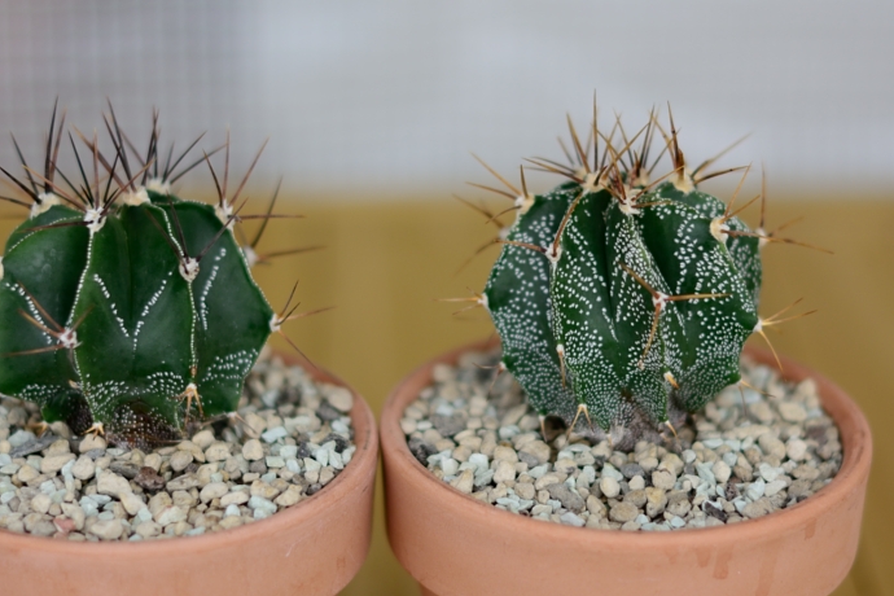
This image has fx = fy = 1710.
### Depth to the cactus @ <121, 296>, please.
33.4 cm

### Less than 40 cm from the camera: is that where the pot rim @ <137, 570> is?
yes

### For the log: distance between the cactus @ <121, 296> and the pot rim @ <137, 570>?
5.7 cm

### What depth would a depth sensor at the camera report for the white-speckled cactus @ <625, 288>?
33.4 cm

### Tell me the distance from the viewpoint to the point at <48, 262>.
33.6 cm

